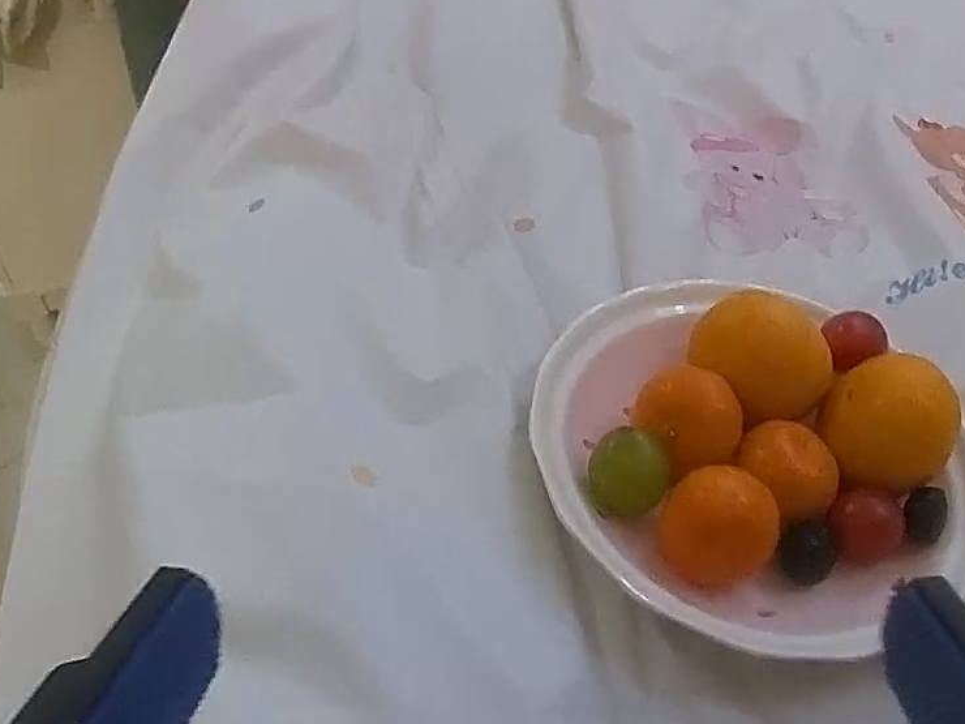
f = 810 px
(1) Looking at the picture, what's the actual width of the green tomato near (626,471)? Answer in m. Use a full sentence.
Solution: The real width of the green tomato near (626,471) is roughly 0.030 m.
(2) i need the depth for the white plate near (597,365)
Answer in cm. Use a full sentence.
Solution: Seen from the camera, the white plate near (597,365) lies at a depth of 34.6 cm.
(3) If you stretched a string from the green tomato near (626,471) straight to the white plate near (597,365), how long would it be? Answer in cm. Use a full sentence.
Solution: The distance separating the green tomato near (626,471) and the white plate near (597,365) is roughly 6.7 cm.
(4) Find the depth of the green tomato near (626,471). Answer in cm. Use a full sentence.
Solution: Measured from the camera, the green tomato near (626,471) is 29.1 cm away.
